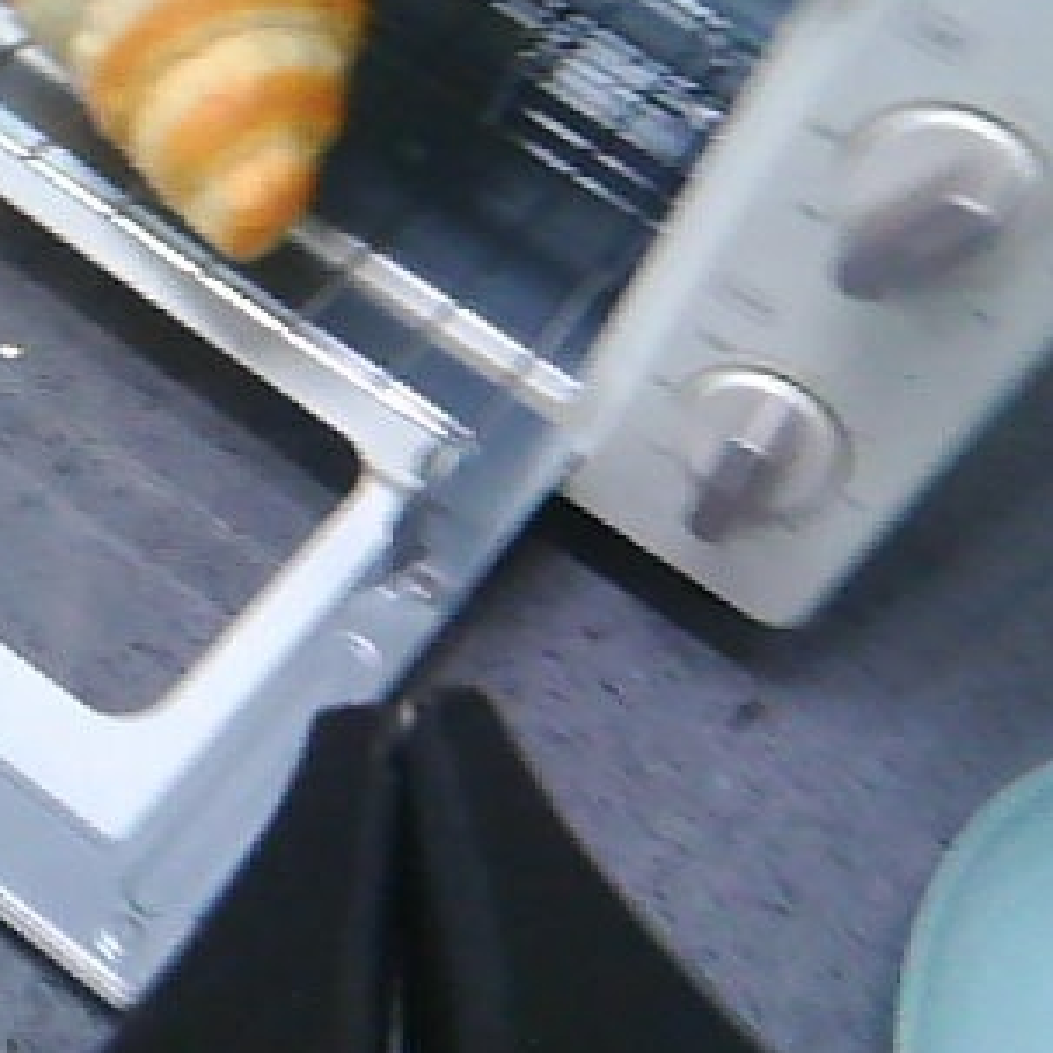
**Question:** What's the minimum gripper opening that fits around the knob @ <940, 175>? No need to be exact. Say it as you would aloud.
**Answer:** thirty-six millimetres

